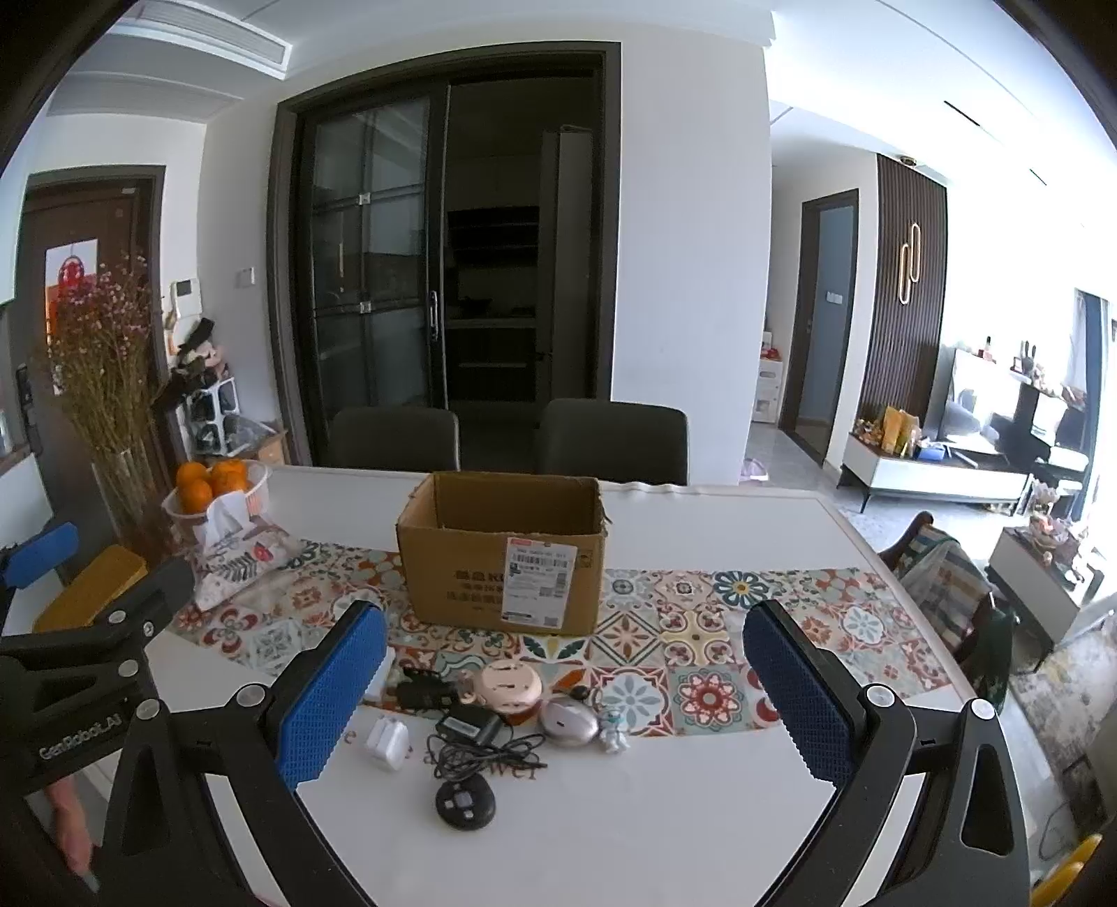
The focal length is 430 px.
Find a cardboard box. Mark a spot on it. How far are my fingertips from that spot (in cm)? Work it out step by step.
Where the fingertips would meet: at (568, 598), depth ≈ 12.9 cm
Cardboard box: at (467, 515), depth ≈ 60.9 cm
Forward = object depth - fingertip depth = 60.9 - 12.9 = 48.0 cm
Right of the fingertips ≈ -14.1 cm
Down from the fingertips ≈ 1.4 cm
Straight-line distance = √(forward² + right² + down²) = √(48.0² + (-14.1)² + 1.4²) = 50.0 cm
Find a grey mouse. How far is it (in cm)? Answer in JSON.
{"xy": [567, 722], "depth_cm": 37.7}
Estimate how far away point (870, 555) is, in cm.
66.2
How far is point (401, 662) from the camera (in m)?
0.46
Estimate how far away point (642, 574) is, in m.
0.64
